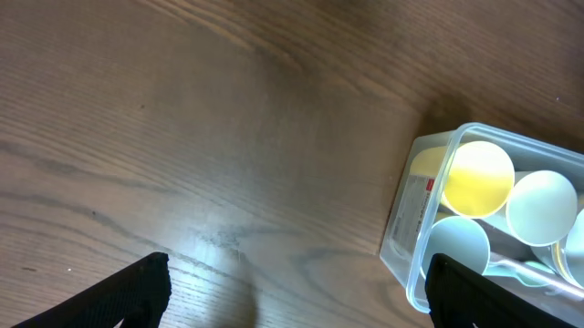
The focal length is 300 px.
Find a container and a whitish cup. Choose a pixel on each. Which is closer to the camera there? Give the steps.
Container: pixel (557, 297), depth ≈ 41.5 cm
Whitish cup: pixel (536, 218), depth ≈ 29.7 cm
Compare the depths: 29.7 < 41.5
Answer: whitish cup
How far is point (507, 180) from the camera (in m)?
0.29
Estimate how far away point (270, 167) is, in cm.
34.9
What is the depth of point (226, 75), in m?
0.33
